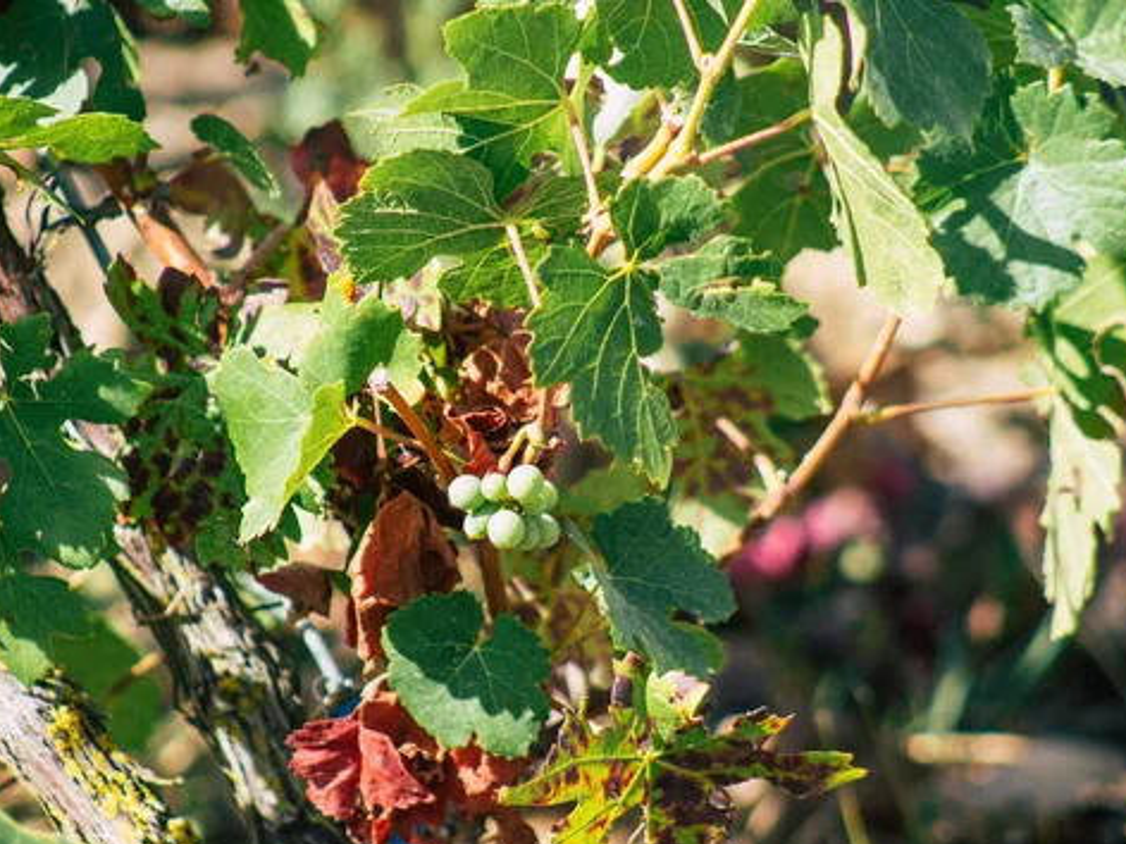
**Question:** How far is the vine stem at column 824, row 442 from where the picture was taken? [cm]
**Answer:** Estimated at 105.8 cm.

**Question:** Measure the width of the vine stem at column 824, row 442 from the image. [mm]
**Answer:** Close to 8 mm.

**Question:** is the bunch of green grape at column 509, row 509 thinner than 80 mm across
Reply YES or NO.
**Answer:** YES

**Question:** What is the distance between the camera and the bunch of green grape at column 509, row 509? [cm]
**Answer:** It's 90.7 cm away.

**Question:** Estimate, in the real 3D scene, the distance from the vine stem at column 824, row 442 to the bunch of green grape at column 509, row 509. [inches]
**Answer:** I'd say 8.4 in.

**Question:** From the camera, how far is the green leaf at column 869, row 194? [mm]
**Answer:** Roughly 872 mm.

